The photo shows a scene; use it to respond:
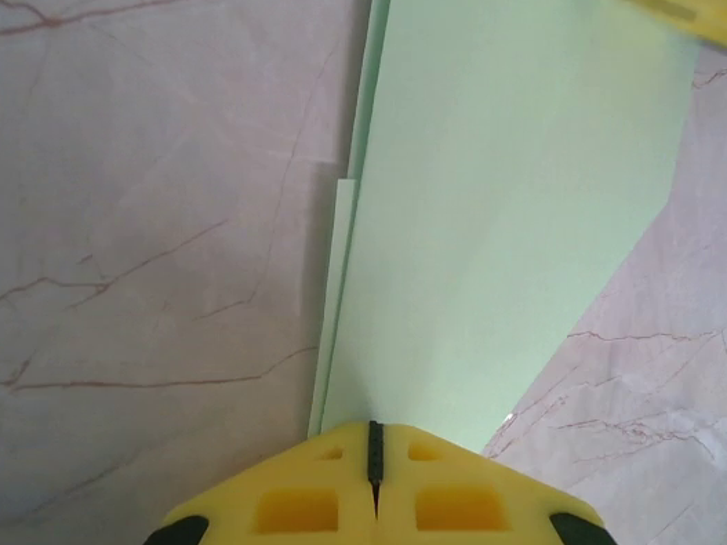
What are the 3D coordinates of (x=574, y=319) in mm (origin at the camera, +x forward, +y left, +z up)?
(124, -48, -11)

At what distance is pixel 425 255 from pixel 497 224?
1.8 cm

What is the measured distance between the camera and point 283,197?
0.075 meters

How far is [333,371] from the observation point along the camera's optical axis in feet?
0.285

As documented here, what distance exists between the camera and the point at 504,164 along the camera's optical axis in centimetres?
9.9

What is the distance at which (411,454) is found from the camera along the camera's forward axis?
8.1 cm

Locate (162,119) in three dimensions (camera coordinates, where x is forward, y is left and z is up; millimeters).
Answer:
(63, 24, 18)

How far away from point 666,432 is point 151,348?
16.4 centimetres

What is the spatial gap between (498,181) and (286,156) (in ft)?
0.144

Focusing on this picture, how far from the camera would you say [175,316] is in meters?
0.071

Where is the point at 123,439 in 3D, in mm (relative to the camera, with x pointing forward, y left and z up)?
(71, 31, -22)

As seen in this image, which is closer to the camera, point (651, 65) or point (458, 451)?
point (458, 451)

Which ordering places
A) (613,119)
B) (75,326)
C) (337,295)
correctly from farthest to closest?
(613,119)
(337,295)
(75,326)

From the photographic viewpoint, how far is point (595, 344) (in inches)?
5.18

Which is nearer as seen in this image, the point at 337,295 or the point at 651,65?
the point at 337,295

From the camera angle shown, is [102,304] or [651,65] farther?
[651,65]

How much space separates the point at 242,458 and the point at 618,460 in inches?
4.70

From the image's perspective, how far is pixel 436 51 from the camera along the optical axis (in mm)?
83

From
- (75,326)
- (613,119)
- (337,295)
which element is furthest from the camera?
(613,119)

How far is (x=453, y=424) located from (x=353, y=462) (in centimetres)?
3.8

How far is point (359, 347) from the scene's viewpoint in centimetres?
8.9

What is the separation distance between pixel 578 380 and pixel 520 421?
0.82 inches

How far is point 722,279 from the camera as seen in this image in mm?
165
